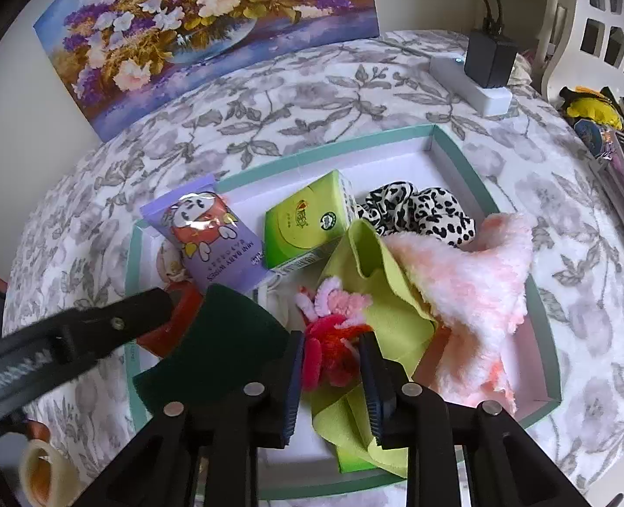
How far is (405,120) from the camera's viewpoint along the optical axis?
242 millimetres

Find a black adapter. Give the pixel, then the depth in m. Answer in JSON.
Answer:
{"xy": [485, 66], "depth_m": 0.188}

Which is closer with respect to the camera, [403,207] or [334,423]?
[334,423]

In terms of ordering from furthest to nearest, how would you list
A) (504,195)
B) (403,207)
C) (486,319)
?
1. (504,195)
2. (403,207)
3. (486,319)

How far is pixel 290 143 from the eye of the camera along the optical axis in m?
0.26

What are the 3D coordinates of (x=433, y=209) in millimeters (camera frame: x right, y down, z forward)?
(70, -26, 143)

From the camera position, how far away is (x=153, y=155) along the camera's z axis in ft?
1.03

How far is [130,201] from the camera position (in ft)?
0.95

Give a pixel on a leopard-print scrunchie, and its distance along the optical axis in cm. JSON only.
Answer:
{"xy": [415, 210], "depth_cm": 15.0}

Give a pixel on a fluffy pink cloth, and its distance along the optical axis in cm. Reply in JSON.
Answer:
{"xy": [472, 284], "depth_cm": 9.4}

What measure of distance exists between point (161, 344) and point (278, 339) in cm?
7.8

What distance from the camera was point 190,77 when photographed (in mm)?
374

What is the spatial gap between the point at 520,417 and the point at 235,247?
225 mm

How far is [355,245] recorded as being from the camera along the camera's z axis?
0.12m

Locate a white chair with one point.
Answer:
(602, 40)

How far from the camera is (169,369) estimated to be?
0.12 metres

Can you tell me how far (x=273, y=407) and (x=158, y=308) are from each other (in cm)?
8.0

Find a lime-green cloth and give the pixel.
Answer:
(380,284)

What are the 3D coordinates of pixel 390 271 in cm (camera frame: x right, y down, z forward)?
(3.2, 0.7, 10.7)

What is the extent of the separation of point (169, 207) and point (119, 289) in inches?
5.63

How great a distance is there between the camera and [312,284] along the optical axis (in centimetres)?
18.2

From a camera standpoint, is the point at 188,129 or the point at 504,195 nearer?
the point at 504,195

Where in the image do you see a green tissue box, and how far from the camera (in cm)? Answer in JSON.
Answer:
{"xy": [307, 223], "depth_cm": 16.0}
